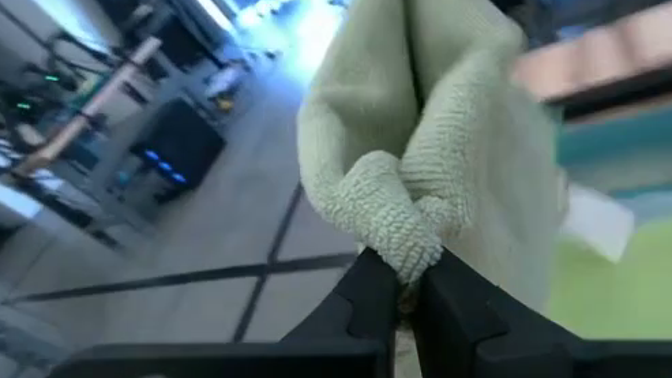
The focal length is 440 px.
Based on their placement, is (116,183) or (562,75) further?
(116,183)

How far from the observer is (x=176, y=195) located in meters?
3.519

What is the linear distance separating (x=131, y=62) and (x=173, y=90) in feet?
1.411

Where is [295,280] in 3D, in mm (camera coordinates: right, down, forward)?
(-172, 389, 1910)

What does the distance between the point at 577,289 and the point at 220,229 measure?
8.450 feet

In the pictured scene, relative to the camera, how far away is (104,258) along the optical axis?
3.580 meters

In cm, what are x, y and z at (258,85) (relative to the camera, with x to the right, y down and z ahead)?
(-70.1, -94.2, 402.4)

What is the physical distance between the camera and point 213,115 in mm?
3971

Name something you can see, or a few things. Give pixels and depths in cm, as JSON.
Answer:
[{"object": "small white tag", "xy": [596, 220], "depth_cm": 27.8}]

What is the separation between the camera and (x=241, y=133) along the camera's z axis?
352.4 cm

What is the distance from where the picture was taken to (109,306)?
2.967m

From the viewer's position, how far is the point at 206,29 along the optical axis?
14.588 ft

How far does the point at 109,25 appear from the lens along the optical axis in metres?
3.850

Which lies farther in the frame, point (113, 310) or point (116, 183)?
point (116, 183)

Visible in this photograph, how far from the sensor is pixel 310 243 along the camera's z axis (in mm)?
2014

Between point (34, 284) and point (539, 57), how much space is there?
4660mm

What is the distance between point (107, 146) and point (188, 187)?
67.5 cm

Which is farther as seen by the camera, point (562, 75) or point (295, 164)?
point (295, 164)
